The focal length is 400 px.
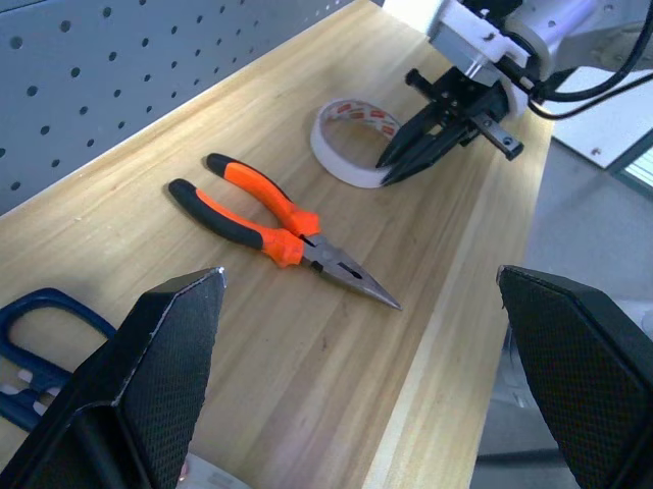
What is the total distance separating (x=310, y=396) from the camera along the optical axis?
0.216m

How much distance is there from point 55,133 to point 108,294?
0.098 meters

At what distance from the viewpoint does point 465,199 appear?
13.64 inches

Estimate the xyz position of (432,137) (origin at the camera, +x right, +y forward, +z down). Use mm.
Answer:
(82, 304, -84)

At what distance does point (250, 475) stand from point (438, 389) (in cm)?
12.0

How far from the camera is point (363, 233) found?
28.9 centimetres

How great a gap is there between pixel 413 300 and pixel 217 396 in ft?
0.458

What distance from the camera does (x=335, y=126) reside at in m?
0.348

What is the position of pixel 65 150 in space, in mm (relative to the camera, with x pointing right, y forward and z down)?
(-154, 236, -58)

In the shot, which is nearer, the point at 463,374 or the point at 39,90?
the point at 39,90

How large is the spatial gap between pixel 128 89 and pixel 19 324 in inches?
6.03

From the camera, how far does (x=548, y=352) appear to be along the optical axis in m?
0.081

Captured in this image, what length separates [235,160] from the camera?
0.909 ft

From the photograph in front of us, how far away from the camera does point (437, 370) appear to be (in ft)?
0.817

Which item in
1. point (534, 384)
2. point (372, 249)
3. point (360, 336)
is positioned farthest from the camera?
point (372, 249)

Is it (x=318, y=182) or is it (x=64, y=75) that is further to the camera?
(x=318, y=182)

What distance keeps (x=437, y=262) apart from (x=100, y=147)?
0.802 ft

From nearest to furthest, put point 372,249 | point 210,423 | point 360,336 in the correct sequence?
point 210,423, point 360,336, point 372,249

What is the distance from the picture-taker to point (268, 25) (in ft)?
1.167

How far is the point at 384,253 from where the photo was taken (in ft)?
0.935

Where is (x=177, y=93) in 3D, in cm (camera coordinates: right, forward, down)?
(-11.0, 29.6, -11.5)

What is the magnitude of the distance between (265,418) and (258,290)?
0.072 m

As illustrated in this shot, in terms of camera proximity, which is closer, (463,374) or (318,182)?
(463,374)
